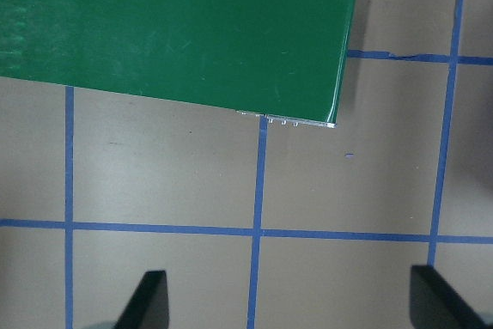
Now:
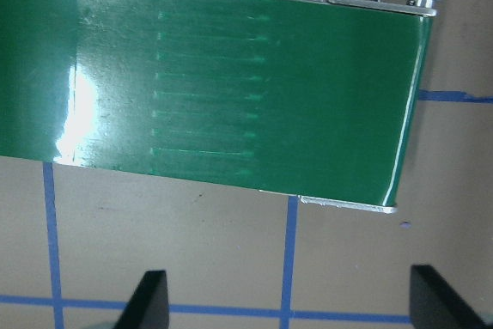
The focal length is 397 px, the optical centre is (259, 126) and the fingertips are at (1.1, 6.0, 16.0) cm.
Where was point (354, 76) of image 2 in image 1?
[301, 26]
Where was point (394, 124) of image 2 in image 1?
[332, 62]
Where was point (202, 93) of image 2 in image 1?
[187, 36]
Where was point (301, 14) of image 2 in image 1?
out of view
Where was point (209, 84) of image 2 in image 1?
[192, 29]
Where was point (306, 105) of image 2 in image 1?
[266, 46]
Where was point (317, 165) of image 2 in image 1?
[277, 90]
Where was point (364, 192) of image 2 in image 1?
[312, 111]
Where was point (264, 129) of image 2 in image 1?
[234, 63]
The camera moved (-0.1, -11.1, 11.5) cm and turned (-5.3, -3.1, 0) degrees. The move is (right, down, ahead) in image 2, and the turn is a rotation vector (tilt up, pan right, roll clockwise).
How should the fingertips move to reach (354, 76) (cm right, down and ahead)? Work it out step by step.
In image 1: (301, 26)
Lens distortion: small
Corrected for the turn = (301, 26) rotated by (5.3, 3.1, 0) degrees = (324, -15)
Disparity in y = -15 - 76 = -91 px
Pixels from centre = -15 - 126 = -141 px
Depth = (focal length × move down - pixels from centre × move ahead) / disparity = (397 × (-11.1) - (-141) × 11.5) / (-91) = (-4406.7 - (-1621.5)) / (-91) = -2785.2 / (-91) = 30.6 cm
Right of the camera = (x - centre x) × depth / focal length = (354 - 259) × 30.6 / 397 = 7.3 cm
Down from the camera = (y - centre y) × depth / focal length = (76 - 126) × 30.6 / 397 = -3.9 cm
From the fingertips = (right, down, depth) - fingertips = (7.3, -3.9, 30.6) - (1.1, 6.0, 16.0) = (6.2, -9.9, 14.6) cm
Between the fingers? no
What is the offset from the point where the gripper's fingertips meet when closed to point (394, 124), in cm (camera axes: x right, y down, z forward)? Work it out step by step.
In image 1: (332, 62)
Lens distortion: small
Corrected for the turn = (332, 62) rotated by (5.3, 3.1, 0) degrees = (356, 23)
Disparity in y = 23 - 124 = -101 px
Pixels from centre = 23 - 126 = -103 px
Depth = (focal length × move down - pixels from centre × move ahead) / disparity = (397 × (-11.1) - (-103) × 11.5) / (-101) = (-4406.7 - (-1184.5)) / (-101) = -3222.2 / (-101) = 31.9 cm
Right of the camera = (x - centre x) × depth / focal length = (394 - 259) × 31.9 / 397 = 10.8 cm
Down from the camera = (y - centre y) × depth / focal length = (124 - 126) × 31.9 / 397 = -0.2 cm
From the fingertips = (right, down, depth) - fingertips = (10.8, -0.2, 31.9) - (1.1, 6.0, 16.0) = (9.7, -6.2, 15.9) cm
Between the fingers? no
